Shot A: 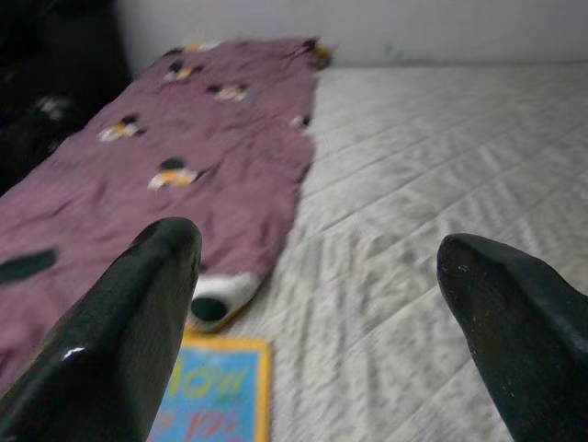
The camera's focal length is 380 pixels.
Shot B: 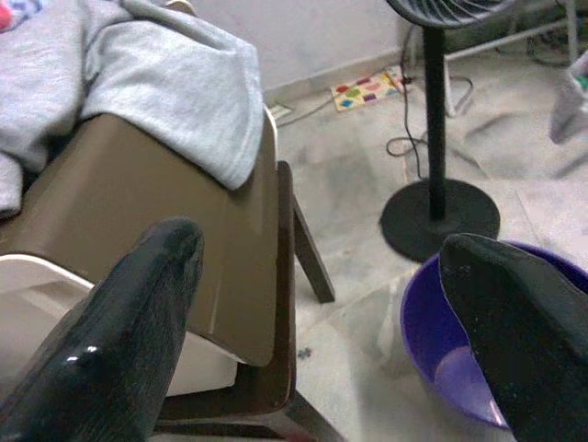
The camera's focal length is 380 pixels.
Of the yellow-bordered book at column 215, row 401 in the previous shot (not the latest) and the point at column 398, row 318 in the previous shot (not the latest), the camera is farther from the point at column 398, row 318 in the previous shot (not the latest).
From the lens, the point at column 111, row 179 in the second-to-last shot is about 76.3 centimetres away.
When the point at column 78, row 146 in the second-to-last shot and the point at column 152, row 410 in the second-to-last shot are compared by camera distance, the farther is the point at column 78, row 146 in the second-to-last shot.
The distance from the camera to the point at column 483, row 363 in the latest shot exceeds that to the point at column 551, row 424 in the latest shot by 2.0 centimetres.
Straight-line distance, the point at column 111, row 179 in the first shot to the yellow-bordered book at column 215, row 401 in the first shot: 54.6 centimetres.
